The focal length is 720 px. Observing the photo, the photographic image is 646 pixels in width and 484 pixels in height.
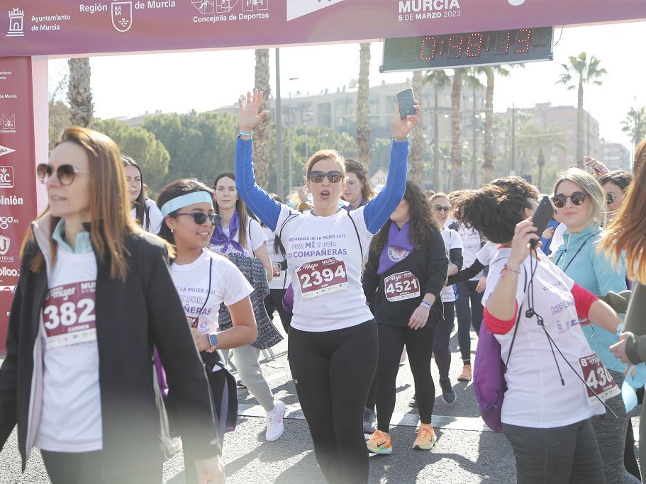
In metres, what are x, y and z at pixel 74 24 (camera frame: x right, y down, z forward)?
(-2.67, -2.34, 7.65)

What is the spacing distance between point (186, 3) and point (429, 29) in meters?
2.54

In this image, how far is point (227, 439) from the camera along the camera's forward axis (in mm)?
5810

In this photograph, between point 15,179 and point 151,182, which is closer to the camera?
point 15,179

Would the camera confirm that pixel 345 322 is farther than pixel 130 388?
Yes

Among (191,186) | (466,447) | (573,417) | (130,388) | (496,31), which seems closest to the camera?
(130,388)

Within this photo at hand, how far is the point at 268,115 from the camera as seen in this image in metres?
5.69

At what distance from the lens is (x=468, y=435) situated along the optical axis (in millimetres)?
5778

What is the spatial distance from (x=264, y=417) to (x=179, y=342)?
430 centimetres

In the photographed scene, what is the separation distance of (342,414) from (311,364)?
325 mm

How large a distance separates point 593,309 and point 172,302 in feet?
6.14

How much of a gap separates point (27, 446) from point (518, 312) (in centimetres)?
189

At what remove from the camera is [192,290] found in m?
3.48

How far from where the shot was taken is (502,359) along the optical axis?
3.00m

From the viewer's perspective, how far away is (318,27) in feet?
24.0

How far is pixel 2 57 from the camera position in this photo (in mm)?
7859

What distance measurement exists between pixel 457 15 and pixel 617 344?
16.4ft

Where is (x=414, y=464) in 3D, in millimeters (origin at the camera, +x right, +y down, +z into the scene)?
(651, 1585, 5115)

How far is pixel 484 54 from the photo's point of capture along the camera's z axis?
742 centimetres

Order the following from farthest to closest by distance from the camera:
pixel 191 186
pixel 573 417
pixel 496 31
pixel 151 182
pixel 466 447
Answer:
pixel 151 182, pixel 496 31, pixel 466 447, pixel 191 186, pixel 573 417

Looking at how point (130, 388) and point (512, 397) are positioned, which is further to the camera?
point (512, 397)

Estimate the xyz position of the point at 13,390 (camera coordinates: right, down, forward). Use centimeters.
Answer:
(-101, 48, 231)

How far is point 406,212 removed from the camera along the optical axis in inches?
222
